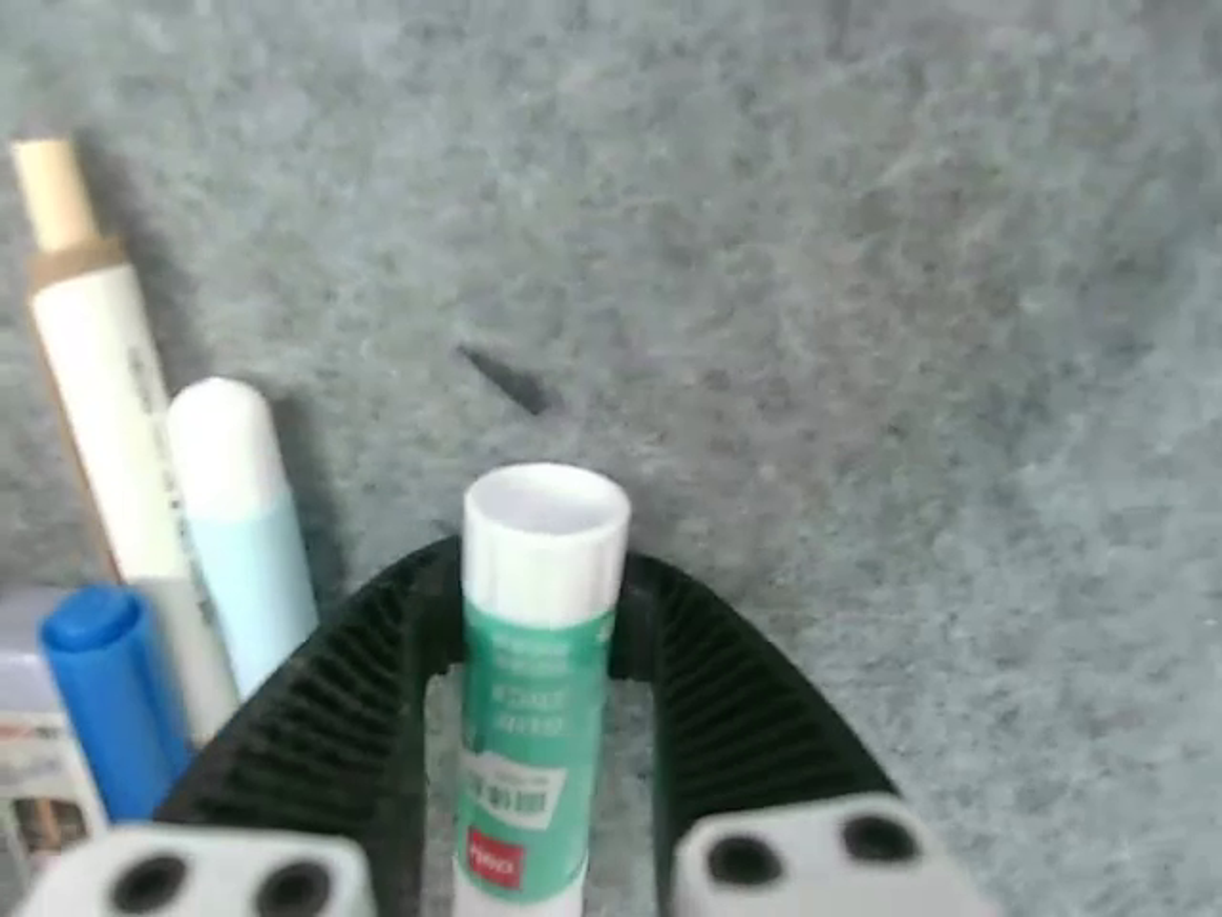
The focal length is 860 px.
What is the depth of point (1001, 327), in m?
0.101
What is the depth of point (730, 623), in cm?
10.5
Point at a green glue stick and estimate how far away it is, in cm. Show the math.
Position in the image: (539, 686)
Edge pixels: (463, 687), (604, 695)
Size in the image = √((604 - 463)² + (695 - 687)²) = 141 px
Actual size ≈ 1.8 cm
Depth = focal length × actual size / size in the image = 860 × 1.8 / 141 = 11.0 cm
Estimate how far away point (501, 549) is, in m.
0.097
